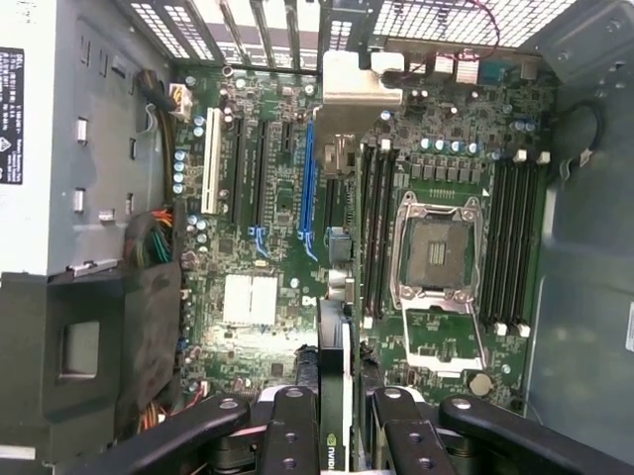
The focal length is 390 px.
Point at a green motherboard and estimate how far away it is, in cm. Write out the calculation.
Pixel: (461, 143)
Edges: (188, 224), (538, 237)
Size in the image = √((538 − 188)² + (237 − 224)²) = 350 px
True size ≈ 30.2 cm
Distance = focal length × true size ÷ size in the image = 390 × 30.2 ÷ 350 = 33.7 cm
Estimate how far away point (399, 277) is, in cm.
33.8
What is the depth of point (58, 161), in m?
0.194
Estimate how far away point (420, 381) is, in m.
0.347
